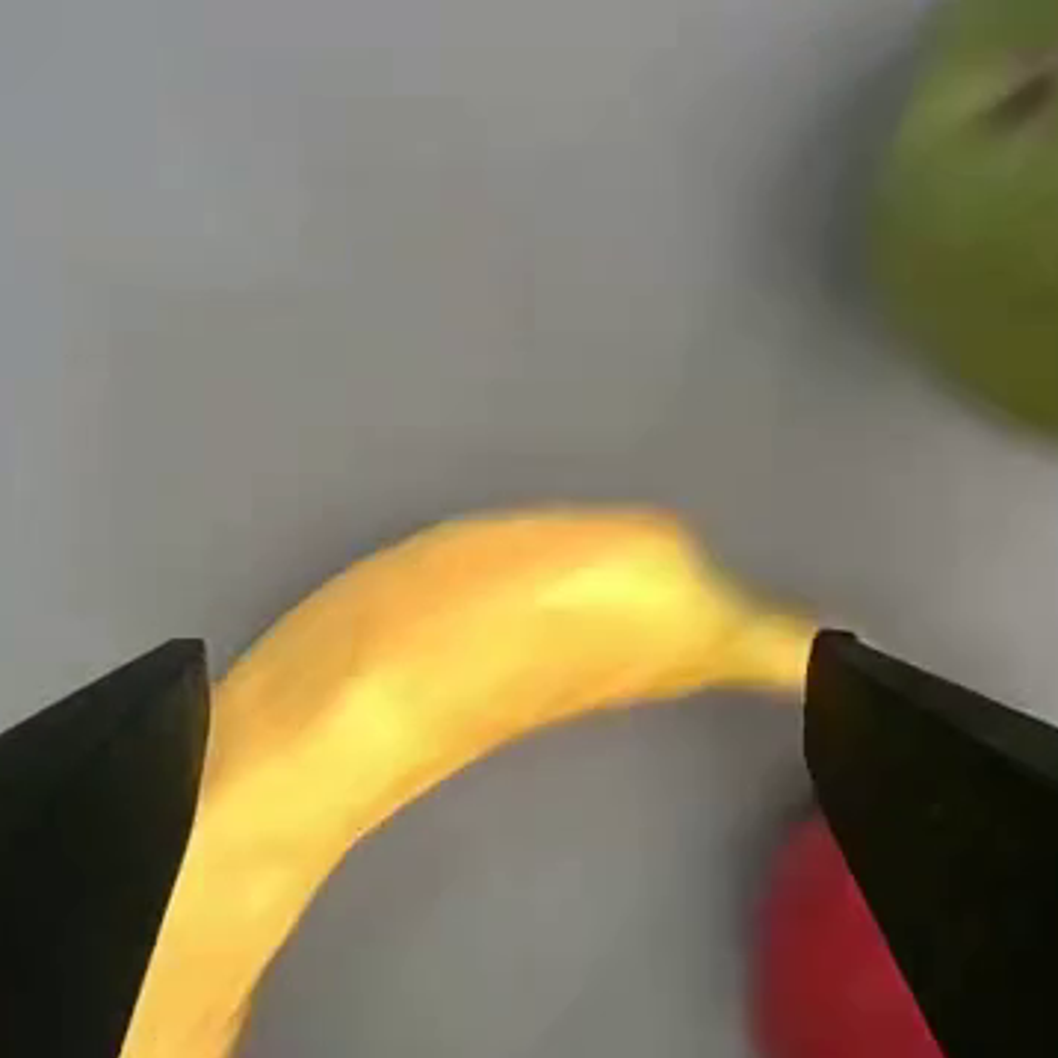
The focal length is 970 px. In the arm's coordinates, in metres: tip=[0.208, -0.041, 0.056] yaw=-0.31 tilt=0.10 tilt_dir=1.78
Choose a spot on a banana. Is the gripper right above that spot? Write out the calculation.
Banana: pixel (530, 619)
Spot straight below the gripper: (518, 582)
Offset right in the image ≈ 0.002 m
Offset up in the image ≈ -0.006 m
Image right, in the arm's axes = (cos(yaw), sin(yaw)) = (cos(-0.31), sin(-0.31)) = (0.952, -0.305)
Image up, in the arm's axes = (-sin(yaw), cos(yaw)) = (0.305, 0.952)
Move = offset right · image right + offset up · image up = 0.002 · (0.952, -0.305) + (-0.006) · (0.305, 0.952) = (0.000, -0.006) m
Target = tip + move = (0.208, -0.041) + (0.000, -0.006) = (0.208, -0.047) m
Length of the move = √(0.000² + (-0.006)²) = 0.006 m
Lined up (within 0.02 m)? 0.006 < 0.02, so yes
